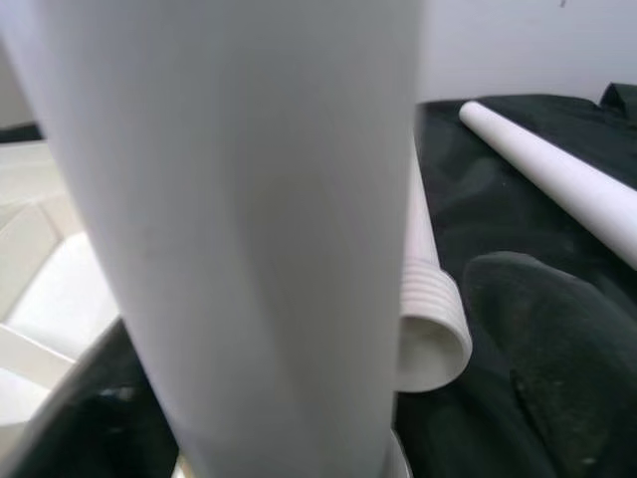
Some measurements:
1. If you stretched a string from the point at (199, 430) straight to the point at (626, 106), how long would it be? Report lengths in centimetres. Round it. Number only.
54
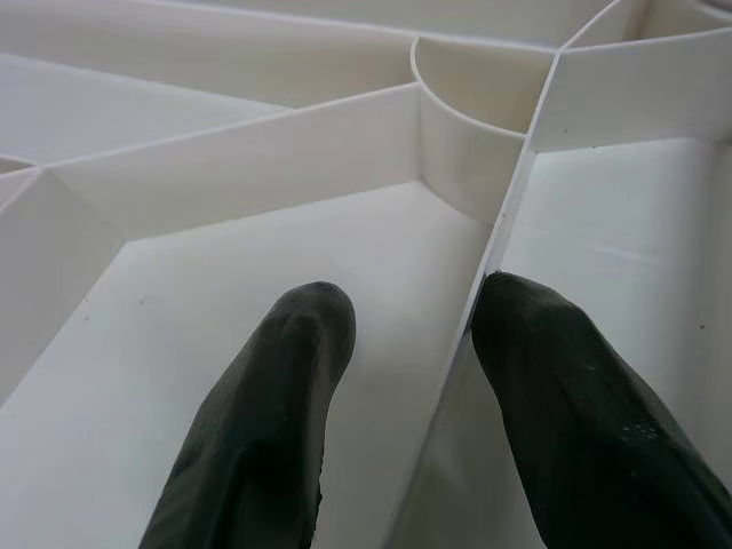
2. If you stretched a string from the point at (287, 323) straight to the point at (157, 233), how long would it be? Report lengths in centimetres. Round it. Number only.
11
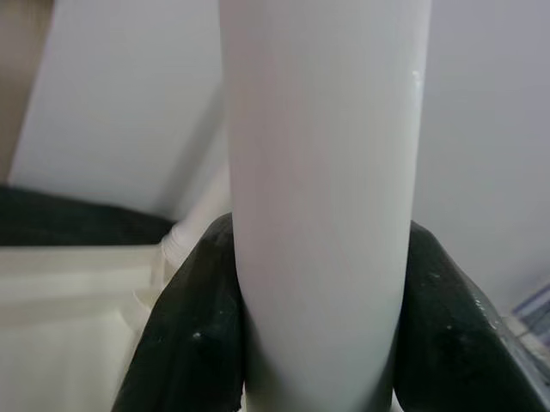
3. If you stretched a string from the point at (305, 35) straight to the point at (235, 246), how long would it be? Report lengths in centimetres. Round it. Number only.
4
